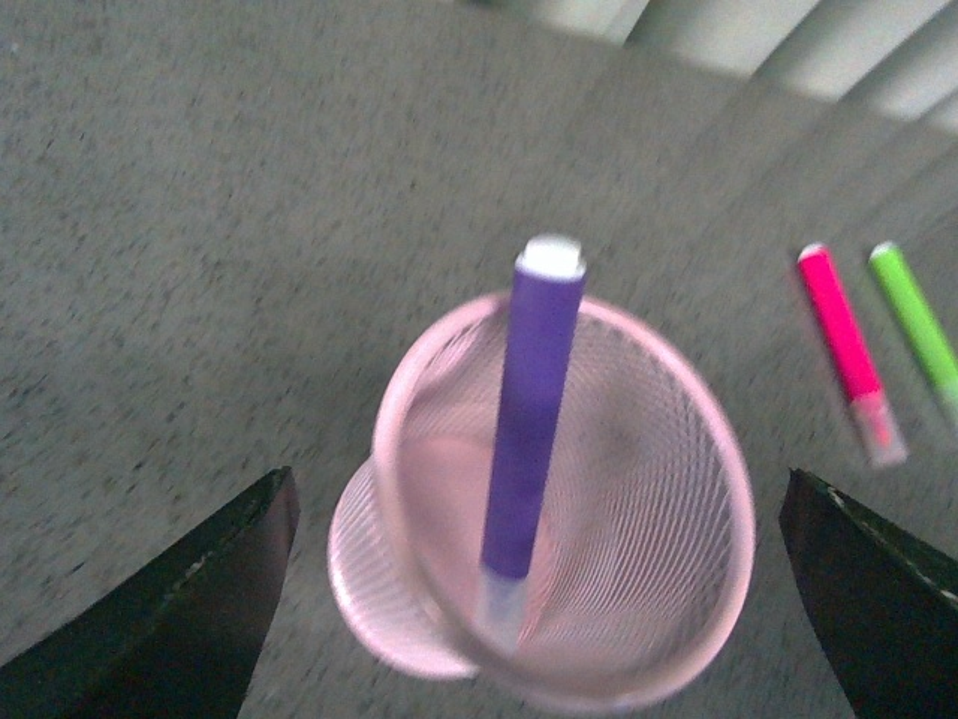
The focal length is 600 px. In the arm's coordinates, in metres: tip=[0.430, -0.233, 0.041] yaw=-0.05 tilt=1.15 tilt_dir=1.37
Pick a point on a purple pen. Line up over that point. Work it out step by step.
Purple pen: at (535, 420)
Where the gripper would land: (394, 614)
Error right in the image ≈ 0.011 m
Error up in the image ≈ 0.027 m
Image right, in the arm's axes = (cos(yaw), sin(yaw)) = (cos(-0.05), sin(-0.05)) = (0.999, -0.050)
Image up, in the arm's axes = (-sin(yaw), cos(yaw)) = (0.050, 0.999)
Move = error right · image right + error up · image up = 0.011 · (0.999, -0.050) + 0.027 · (0.050, 0.999) = (0.012, 0.026) m
Goal = tip + move = (0.430, -0.233) + (0.012, 0.026) = (0.442, -0.207) m
Distance to move = √(0.012² + 0.026²) = 0.029 m
Already lined up (within 0.02 m)? 0.029 ≥ 0.02, so no
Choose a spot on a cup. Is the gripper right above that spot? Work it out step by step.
Cup: at (659, 448)
Where the gripper would land: (394, 614)
Error right in the image ≈ 0.051 m
Error up in the image ≈ 0.031 m
Image right, in the arm's axes = (cos(yaw), sin(yaw)) = (cos(-0.05), sin(-0.05)) = (0.999, -0.050)
Image up, in the arm's axes = (-sin(yaw), cos(yaw)) = (0.050, 0.999)
Move = error right · image right + error up · image up = 0.051 · (0.999, -0.050) + 0.031 · (0.050, 0.999) = (0.052, 0.028) m
Goal = tip + move = (0.430, -0.233) + (0.052, 0.028) = (0.482, -0.205) m
Distance to move = √(0.052² + 0.028²) = 0.059 m
Lined up (within 0.02 m)? 0.059 ≥ 0.02, so no
